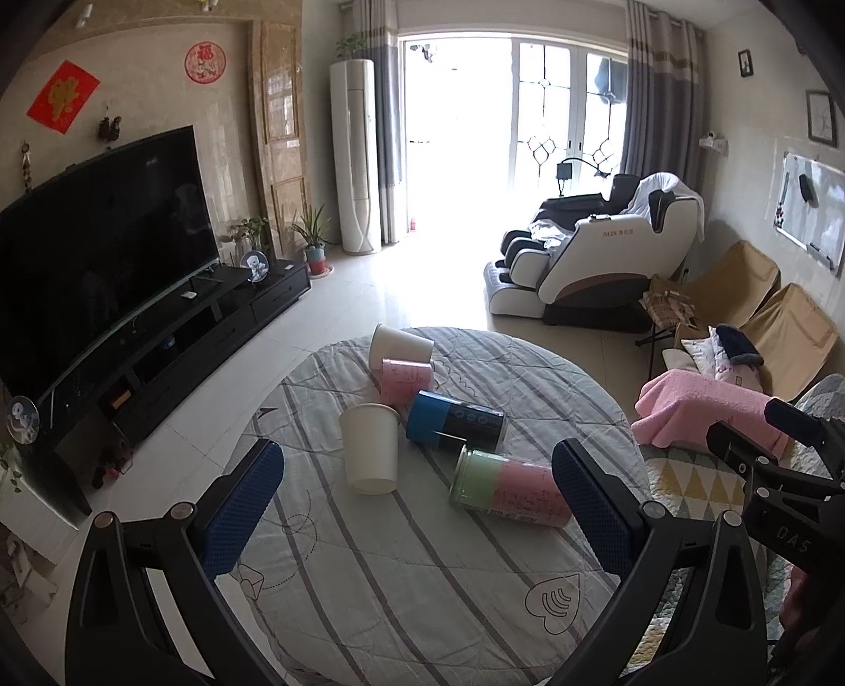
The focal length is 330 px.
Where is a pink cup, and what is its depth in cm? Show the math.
Pixel: (403, 379)
Opposite edges: (381, 381), (431, 381)
Apparent size = 431 - 381 = 50 px
Actual size ≈ 6.6 cm
Distance = focal length * actual size / apparent size = 330 * 6.6 / 50 = 43.6 cm
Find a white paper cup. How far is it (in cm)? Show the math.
Pixel: (371, 425)
Opposite edges: (344, 448), (397, 448)
Apparent size = 397 - 344 = 53 px
Actual size ≈ 5.8 cm
Distance = focal length * actual size / apparent size = 330 * 5.8 / 53 = 36.1 cm
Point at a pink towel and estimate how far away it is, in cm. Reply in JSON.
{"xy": [679, 403], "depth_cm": 62.4}
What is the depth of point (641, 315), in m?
1.677
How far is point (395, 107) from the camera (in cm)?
221.8
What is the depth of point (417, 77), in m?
2.415
